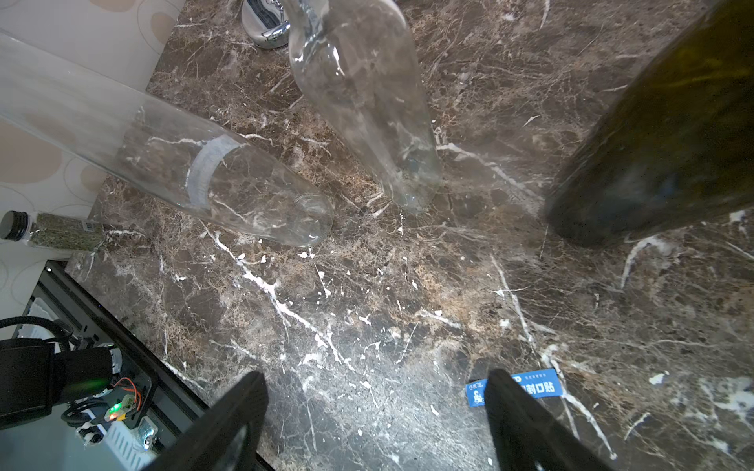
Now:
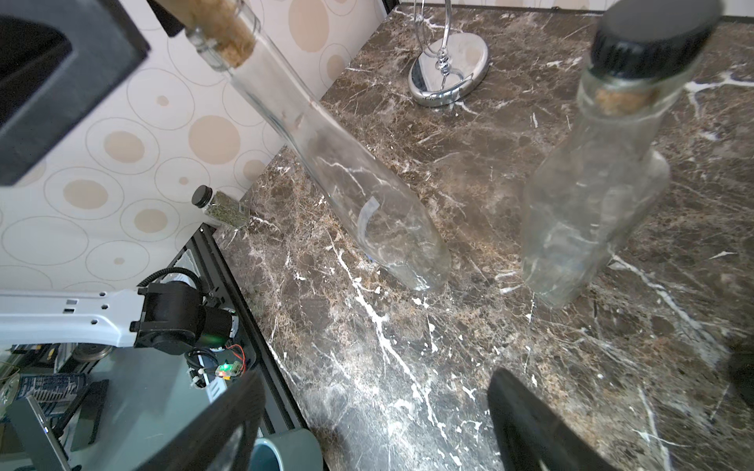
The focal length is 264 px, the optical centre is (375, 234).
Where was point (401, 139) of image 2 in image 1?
[252, 92]
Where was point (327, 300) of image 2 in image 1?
[215, 290]
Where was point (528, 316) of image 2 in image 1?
[400, 229]
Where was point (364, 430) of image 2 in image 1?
[280, 399]
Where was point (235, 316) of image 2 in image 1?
[114, 348]
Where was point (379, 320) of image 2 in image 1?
[272, 288]
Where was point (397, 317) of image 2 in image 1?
[288, 278]
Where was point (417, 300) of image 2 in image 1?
[303, 254]
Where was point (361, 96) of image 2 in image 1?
[199, 55]
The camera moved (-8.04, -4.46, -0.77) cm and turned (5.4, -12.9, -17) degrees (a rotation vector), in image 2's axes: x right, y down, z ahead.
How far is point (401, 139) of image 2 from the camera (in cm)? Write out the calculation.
In image 1: (252, 92)
Lens distortion: small, but non-square pixels can throw off triangulation
Depth ≈ 48.1 cm
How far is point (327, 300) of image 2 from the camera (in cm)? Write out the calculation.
In image 1: (215, 290)
Lens distortion: small
Without the rotation = (215, 290) rotated by (-5.4, 12.9, 17) degrees = (274, 272)
Shift in x = 274 - 327 = -53 px
Pixels from centre = 274 - 375 = -101 px
Depth = (focal length × move right - pixels from centre × move ahead) / shift = (264 × (-8.04) - (-101) × (-0.77)) / (-53) = (-2122.56 - 77.77) / (-53) = -2200.33 / (-53) = 41.5 cm
